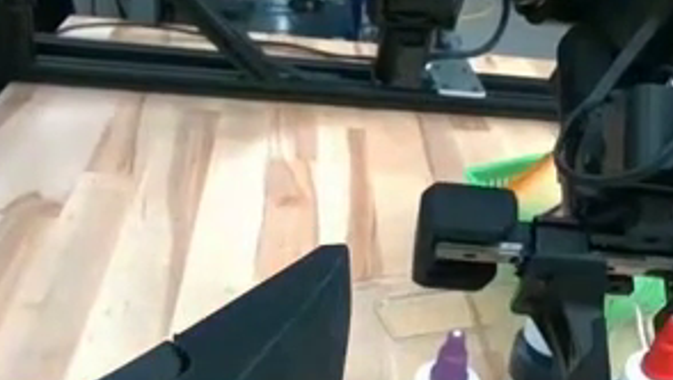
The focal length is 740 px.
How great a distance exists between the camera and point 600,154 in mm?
299

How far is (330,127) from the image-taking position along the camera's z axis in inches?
27.97

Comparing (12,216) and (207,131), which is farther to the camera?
(207,131)

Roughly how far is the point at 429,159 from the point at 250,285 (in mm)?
233

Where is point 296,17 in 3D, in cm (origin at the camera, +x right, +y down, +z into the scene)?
(-14.4, -66.4, 291.0)

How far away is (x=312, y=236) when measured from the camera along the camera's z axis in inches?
21.93

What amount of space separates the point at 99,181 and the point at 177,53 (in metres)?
0.222

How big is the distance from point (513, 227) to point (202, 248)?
0.287 m

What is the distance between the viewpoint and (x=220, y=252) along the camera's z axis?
0.534 metres

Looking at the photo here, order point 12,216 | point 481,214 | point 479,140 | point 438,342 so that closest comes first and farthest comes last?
1. point 481,214
2. point 438,342
3. point 12,216
4. point 479,140

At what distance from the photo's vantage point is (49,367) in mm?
437

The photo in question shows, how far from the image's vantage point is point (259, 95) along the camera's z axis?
0.747 metres

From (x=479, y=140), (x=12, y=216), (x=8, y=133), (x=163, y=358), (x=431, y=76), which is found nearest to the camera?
(x=163, y=358)

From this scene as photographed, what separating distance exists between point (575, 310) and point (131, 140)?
45.6cm

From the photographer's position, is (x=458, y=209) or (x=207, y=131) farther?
(x=207, y=131)

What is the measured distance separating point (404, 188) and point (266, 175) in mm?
112

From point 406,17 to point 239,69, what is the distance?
17.1cm

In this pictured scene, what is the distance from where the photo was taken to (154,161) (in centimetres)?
63.1

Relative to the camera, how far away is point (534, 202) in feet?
1.624

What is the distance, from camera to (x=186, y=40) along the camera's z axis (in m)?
0.824

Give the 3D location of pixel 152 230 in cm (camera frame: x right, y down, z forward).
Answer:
(-12.5, 2.7, 55.3)

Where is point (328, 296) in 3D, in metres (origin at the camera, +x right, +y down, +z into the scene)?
(-0.001, 0.013, 0.095)

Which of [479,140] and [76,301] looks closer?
[76,301]
